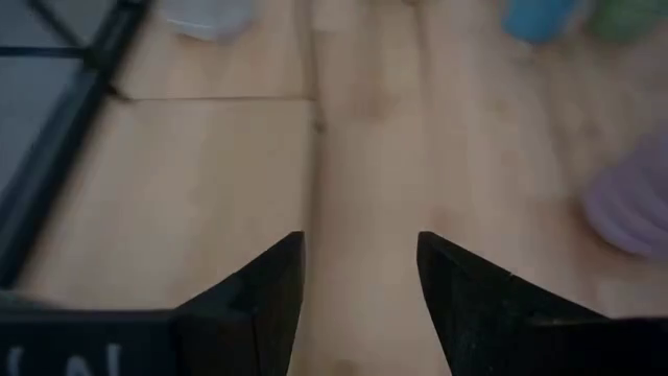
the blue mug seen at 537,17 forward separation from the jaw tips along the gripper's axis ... 35.4 cm
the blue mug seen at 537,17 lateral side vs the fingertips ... right
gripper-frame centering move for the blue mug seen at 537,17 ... 23.0 cm to the right and 11.5 cm up
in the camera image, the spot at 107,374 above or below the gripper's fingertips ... below
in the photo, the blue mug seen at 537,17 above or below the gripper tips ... above
